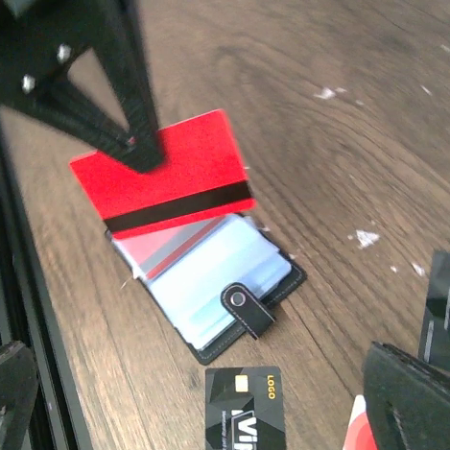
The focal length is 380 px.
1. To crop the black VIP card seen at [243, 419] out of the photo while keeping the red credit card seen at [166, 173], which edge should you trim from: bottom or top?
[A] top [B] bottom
[B] bottom
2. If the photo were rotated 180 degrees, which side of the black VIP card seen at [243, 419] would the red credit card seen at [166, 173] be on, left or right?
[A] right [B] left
[A] right
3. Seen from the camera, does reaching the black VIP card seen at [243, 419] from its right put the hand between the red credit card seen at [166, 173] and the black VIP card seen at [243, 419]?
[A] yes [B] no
[B] no
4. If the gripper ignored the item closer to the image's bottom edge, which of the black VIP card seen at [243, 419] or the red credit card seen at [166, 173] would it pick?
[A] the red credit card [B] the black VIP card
[A] the red credit card
